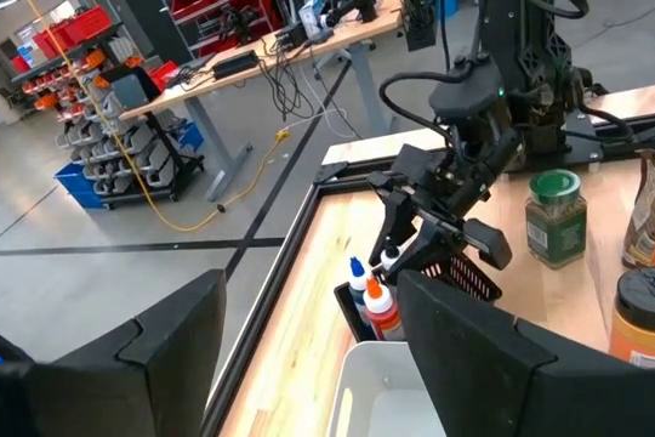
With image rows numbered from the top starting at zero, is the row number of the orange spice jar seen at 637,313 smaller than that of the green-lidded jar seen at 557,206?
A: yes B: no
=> B: no
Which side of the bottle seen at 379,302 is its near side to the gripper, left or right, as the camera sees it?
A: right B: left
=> B: left
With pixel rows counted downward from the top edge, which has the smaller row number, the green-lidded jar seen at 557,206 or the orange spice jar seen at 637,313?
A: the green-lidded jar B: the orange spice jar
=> A: the green-lidded jar
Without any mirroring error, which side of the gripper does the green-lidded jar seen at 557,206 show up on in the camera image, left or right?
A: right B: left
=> A: right
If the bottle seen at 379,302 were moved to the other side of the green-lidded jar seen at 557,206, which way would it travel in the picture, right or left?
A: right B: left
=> A: right
